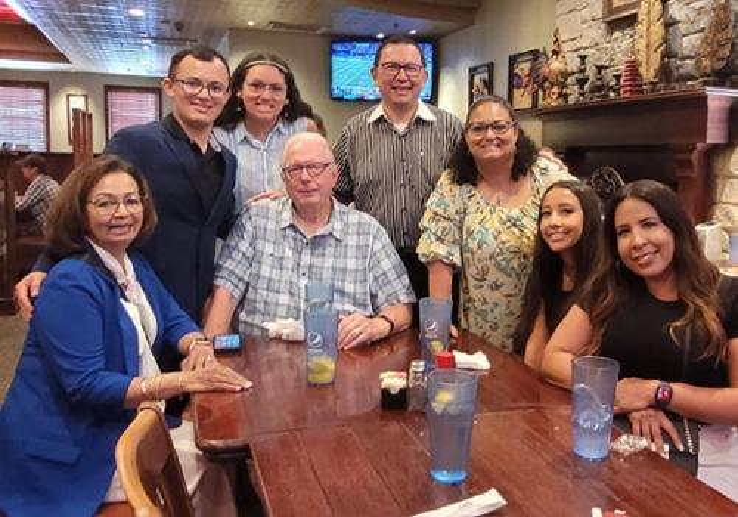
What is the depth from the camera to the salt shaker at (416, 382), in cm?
144.8
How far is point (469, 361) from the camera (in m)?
1.712
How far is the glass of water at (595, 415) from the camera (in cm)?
124.9
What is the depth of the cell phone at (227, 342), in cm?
187.5
